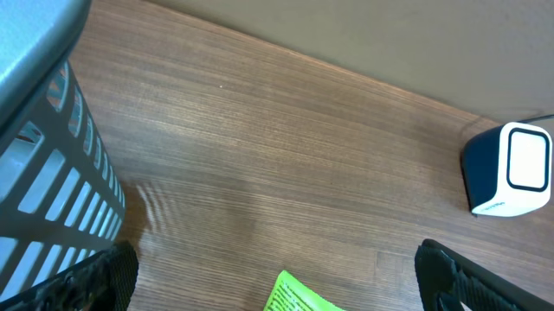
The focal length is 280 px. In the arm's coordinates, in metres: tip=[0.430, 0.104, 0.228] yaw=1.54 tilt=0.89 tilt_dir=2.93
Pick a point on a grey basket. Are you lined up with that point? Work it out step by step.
Grey basket: at (62, 197)
Spot straight below the gripper: (227, 271)
Offset right in the picture ≈ -0.103 m
Offset up in the picture ≈ 0.032 m
Picture right, in the arm's axes = (cos(yaw), sin(yaw)) = (cos(1.54), sin(1.54)) = (0.031, 1.000)
Picture up, in the arm's axes = (-sin(yaw), cos(yaw)) = (-1.000, 0.031)
Move = offset right * picture right + offset up * picture up = -0.103 * (0.031, 1.000) + 0.032 * (-1.000, 0.031) = (-0.035, -0.102) m
Goal = tip + move = (0.430, 0.104) + (-0.035, -0.102) = (0.395, 0.002) m
Length of the move = sqrt((-0.035)^2 + (-0.102)^2) = 0.108 m
Lined up (within 0.02 m)? 0.108 >= 0.02, so no
